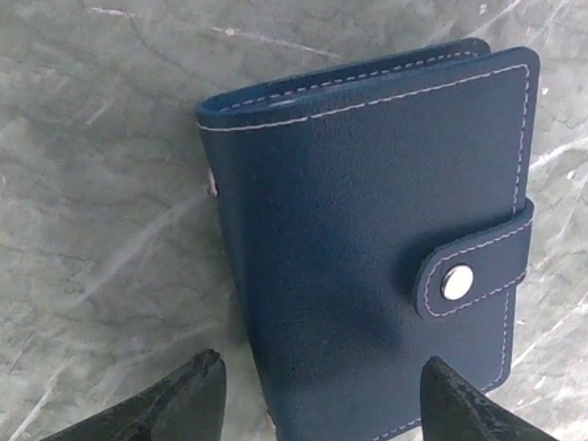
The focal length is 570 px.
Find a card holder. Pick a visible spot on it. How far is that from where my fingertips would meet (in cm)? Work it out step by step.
Where the fingertips would meet: pixel (323, 363), depth ~ 14.9 cm
Card holder: pixel (369, 240), depth ~ 13.0 cm
Ahead = object depth - fingertip depth = 13.0 - 14.9 = -1.9 cm
Right of the fingertips ~ 1.1 cm
Down from the fingertips ~ -3.0 cm
Distance = sqrt(ahead**2 + right**2 + down**2) = sqrt((-1.9)**2 + 1.1**2 + (-3.0)**2) = 3.7 cm
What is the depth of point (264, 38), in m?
0.12
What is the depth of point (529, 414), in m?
0.24
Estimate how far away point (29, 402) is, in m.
0.13
